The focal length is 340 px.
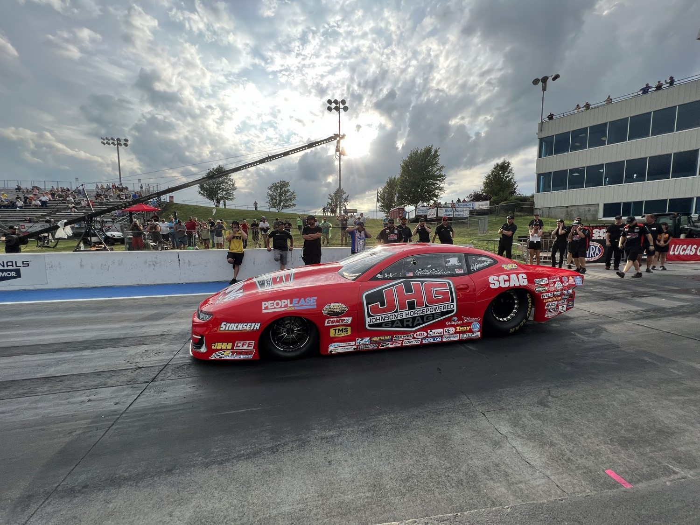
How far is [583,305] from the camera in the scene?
19.3ft

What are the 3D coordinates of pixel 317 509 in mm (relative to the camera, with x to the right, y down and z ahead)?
(-177, 1329, 1822)

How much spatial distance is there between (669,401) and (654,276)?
26.8 feet

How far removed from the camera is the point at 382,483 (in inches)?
78.4

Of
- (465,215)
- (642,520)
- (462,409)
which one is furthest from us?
(465,215)

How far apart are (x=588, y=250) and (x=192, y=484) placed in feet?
45.9

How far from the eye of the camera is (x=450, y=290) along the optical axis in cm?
402

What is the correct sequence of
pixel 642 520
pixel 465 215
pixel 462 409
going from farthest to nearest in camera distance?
pixel 465 215
pixel 462 409
pixel 642 520

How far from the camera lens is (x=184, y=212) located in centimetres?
4188

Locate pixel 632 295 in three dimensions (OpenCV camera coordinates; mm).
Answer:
(5548, 642, 6656)

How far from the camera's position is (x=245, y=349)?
139 inches

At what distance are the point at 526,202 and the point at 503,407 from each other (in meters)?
36.4

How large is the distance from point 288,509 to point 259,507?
16 centimetres

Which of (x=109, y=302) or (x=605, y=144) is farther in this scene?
(x=605, y=144)

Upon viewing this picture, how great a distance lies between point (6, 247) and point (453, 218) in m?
24.0

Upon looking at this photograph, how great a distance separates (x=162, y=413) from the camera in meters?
2.76

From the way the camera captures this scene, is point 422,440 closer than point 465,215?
Yes

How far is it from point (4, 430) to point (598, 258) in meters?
15.0

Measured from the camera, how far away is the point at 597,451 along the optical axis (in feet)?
7.32

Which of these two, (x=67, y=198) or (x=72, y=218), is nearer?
(x=72, y=218)

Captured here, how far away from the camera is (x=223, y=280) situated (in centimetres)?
969

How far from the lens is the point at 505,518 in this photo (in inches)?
68.8

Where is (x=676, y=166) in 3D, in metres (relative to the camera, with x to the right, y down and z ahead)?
(20.47, -5.99, 21.19)
